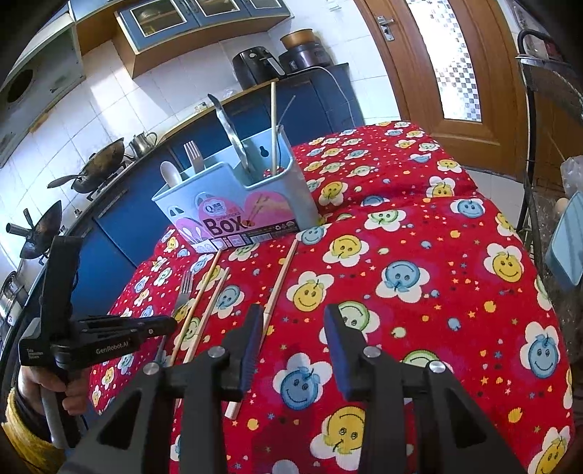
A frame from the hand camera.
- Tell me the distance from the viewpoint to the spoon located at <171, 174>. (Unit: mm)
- Looks like 283 mm.
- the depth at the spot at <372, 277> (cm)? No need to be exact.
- Maybe 16 cm.
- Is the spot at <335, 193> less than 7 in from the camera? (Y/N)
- N
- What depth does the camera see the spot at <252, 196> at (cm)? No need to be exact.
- It's about 23 cm away.
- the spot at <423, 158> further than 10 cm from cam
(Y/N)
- Y
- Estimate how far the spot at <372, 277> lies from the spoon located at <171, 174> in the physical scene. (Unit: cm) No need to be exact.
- roughly 29 cm
